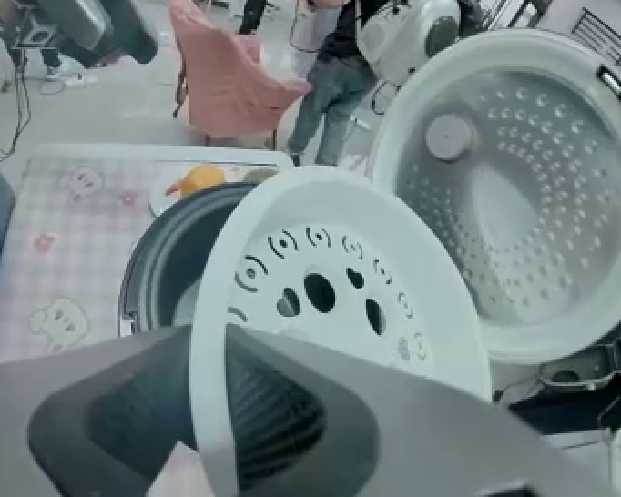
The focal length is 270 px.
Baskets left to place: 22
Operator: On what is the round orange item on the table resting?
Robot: The round orange item is resting on a white plate.
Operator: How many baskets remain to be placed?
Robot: 22 baskets
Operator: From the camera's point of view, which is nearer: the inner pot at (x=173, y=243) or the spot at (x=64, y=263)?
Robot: Should be the inner pot.
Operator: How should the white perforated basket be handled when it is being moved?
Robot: Hold it firmly by the rim
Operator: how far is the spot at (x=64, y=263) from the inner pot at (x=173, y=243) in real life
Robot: Looks like 284 millimetres.
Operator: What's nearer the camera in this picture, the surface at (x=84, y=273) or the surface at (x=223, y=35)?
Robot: The surface at (x=84, y=273) is the nearer one.
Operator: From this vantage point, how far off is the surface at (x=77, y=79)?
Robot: The surface at (x=77, y=79) sits about 1323 millimetres away.
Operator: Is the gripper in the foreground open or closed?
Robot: Closed on an object
